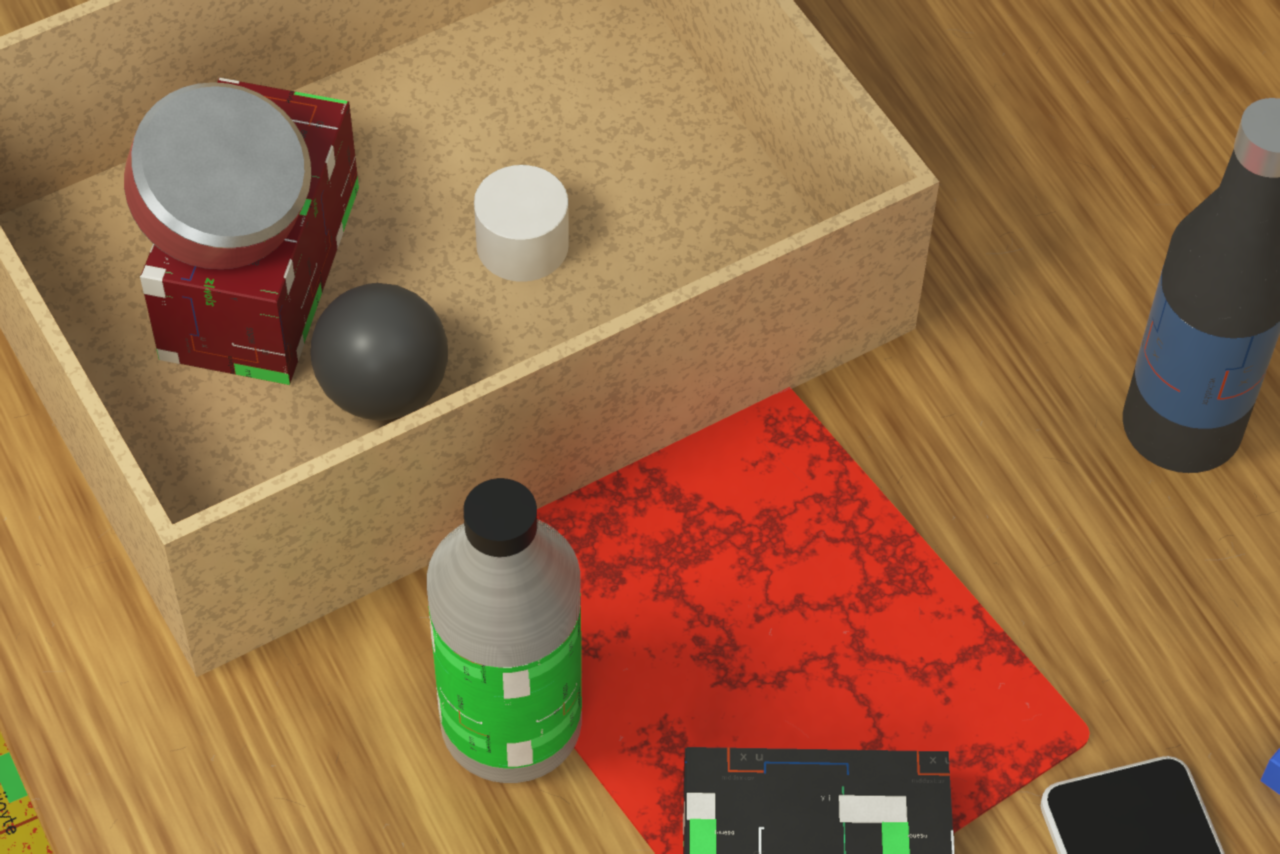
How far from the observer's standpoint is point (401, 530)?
131.9cm

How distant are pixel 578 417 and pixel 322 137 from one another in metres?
0.204

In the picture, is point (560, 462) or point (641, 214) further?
point (641, 214)

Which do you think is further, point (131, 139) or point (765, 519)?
point (131, 139)

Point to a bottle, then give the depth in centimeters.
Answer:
(1213,312), 128.3 centimeters

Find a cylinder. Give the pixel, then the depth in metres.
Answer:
(521, 223), 1.420 metres

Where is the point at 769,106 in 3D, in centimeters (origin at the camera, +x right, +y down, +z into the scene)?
(6.7, -16.5, 146.2)

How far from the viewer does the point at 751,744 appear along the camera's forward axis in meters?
1.304

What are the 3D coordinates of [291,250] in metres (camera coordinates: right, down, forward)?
(-0.168, -0.085, 1.366)

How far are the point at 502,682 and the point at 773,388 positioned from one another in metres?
0.264

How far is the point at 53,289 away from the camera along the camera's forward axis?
4.721ft

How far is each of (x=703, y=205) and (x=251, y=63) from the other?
246mm

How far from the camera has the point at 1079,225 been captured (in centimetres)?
147.4

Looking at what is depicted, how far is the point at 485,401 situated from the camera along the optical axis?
4.171ft

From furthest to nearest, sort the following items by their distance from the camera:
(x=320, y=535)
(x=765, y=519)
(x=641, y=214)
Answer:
(x=641, y=214)
(x=765, y=519)
(x=320, y=535)

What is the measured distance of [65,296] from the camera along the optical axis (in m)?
1.437

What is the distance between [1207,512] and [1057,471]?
75 mm

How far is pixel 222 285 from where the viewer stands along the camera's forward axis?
1354 mm

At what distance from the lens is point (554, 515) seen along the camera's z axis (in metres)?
1.370
